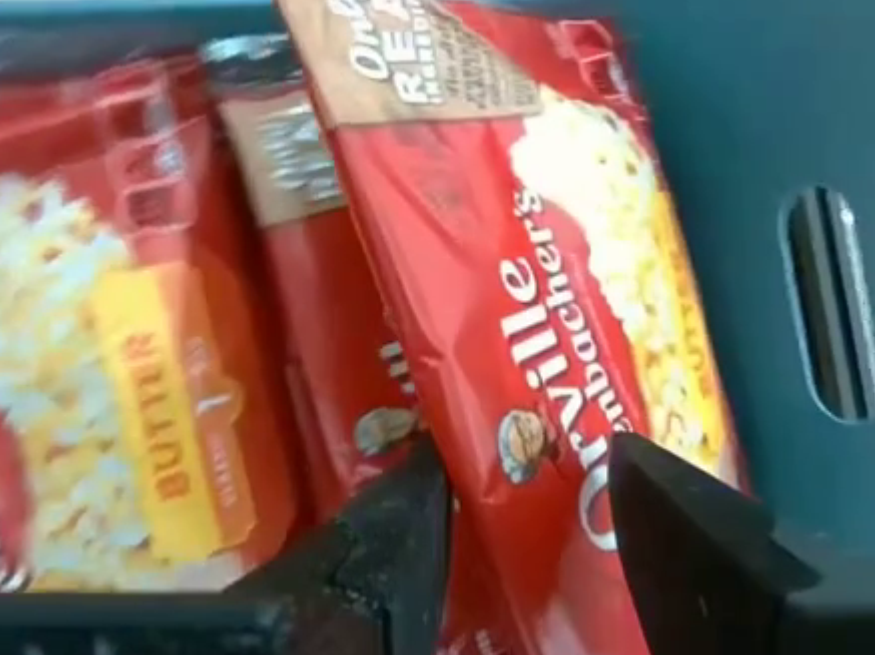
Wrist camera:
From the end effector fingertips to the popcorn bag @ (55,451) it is 9.0 cm.
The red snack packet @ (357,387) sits 14.0 cm from the camera.
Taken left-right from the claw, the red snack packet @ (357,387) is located 3.3 cm to the left.
